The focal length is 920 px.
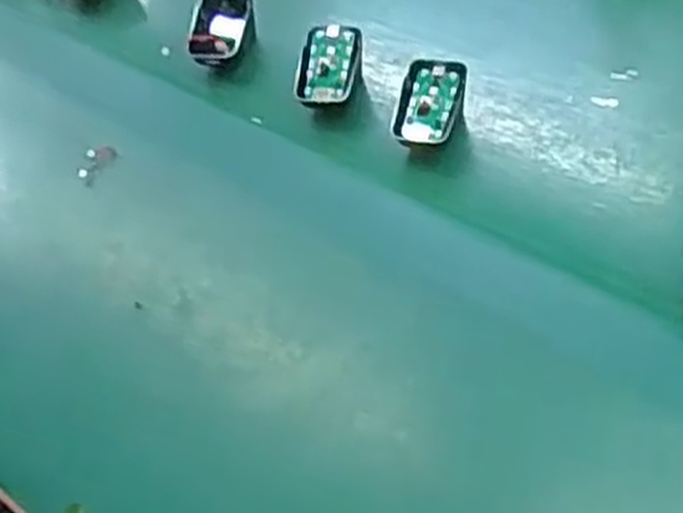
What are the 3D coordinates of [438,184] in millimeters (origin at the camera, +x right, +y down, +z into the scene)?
(69, -50, 644)

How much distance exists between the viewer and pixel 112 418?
0.545 m

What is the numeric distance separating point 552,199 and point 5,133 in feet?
1.484

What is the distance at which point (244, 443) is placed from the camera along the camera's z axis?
51.9 cm

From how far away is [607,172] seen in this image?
0.614 m

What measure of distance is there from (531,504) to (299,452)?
0.430ft

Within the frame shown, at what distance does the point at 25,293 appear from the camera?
618mm

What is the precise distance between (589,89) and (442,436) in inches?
12.97

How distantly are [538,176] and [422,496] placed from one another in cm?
25.6

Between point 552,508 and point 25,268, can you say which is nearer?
point 552,508

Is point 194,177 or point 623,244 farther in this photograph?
point 194,177

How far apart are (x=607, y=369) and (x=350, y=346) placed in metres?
0.152

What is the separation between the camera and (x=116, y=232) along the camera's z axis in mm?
653

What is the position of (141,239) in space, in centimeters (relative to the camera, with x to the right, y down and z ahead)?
(-13.0, -1.0, 64.6)

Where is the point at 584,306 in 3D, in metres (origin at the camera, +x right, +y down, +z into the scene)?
(0.145, 0.030, 0.535)

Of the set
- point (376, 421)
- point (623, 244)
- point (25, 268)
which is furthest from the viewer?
point (25, 268)

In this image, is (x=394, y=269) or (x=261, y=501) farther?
(x=394, y=269)

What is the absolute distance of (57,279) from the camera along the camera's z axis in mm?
626

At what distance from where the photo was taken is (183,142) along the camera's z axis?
733mm

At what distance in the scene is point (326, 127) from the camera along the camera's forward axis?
28.24 inches

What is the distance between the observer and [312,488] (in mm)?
490

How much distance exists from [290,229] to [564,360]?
216 millimetres

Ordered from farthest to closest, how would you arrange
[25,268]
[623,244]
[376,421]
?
[25,268] > [623,244] > [376,421]
